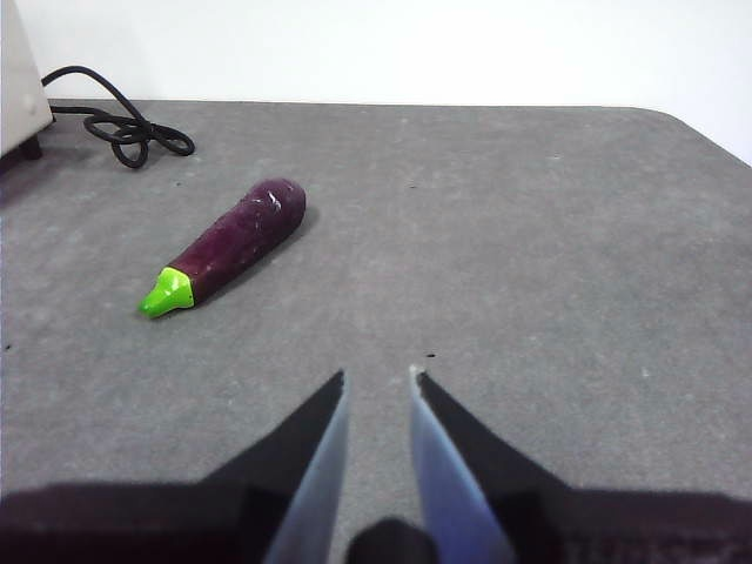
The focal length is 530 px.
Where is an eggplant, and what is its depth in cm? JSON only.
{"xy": [262, 220], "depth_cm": 38.3}
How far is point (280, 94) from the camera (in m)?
0.739
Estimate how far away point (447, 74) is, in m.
0.726
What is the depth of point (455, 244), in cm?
42.1
